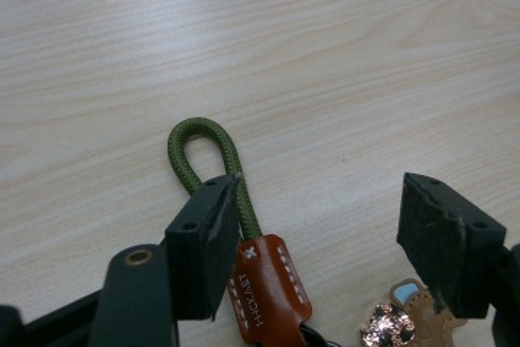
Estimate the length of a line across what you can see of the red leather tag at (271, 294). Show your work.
Real size ≈ 2.5 cm
Opposite edges: (232, 306), (300, 286)
Size in the image = sqrt((300 - 232)^2 + (306 - 286)^2) = 71 px
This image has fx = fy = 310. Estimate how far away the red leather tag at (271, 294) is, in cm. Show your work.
Depth = focal length * real size / size in the image = 310 * 2.5 / 71 = 10.9 cm
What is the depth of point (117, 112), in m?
0.150
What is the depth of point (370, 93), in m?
0.168
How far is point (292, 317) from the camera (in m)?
0.102
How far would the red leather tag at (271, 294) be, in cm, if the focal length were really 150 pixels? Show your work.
Depth = focal length * real size / size in the image = 150 * 2.5 / 71 = 5.3 cm
